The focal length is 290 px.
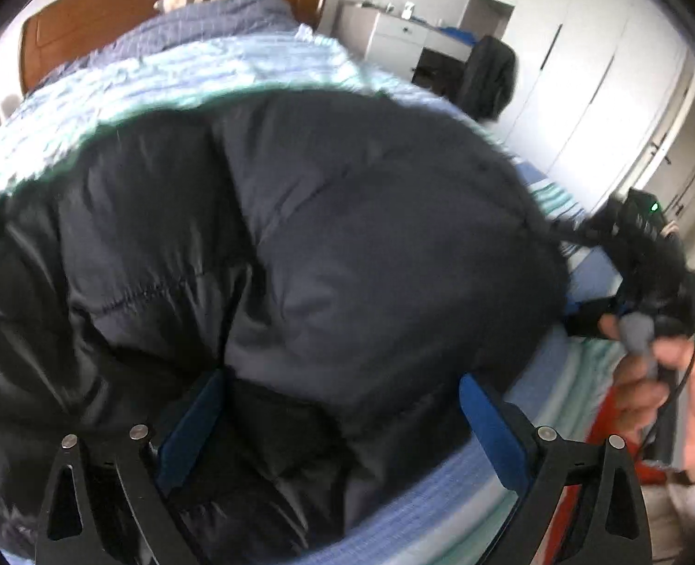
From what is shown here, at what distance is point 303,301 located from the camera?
104 mm

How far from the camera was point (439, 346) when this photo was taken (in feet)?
0.321

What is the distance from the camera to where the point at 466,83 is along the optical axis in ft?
4.064

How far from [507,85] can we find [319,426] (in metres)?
2.072

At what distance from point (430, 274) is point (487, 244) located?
0.094ft

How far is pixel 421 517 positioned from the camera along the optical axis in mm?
104

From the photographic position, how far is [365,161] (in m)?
0.115

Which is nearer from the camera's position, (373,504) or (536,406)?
(373,504)

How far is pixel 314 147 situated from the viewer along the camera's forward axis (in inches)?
4.58

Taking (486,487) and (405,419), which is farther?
(486,487)

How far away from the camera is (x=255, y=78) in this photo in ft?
1.391

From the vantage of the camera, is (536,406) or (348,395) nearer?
(348,395)

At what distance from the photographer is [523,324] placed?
0.107 m

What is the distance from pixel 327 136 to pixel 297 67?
22.82 inches

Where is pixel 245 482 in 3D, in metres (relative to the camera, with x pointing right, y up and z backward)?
(-0.034, -0.067, -0.075)

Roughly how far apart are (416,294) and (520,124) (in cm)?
202.2

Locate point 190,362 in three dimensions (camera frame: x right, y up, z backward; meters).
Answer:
(-0.067, -0.034, -0.104)

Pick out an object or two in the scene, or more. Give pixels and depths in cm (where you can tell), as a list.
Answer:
- wooden headboard (63, 27)
- striped bedspread (128, 79)
- black puffer jacket (298, 244): 11.1 cm
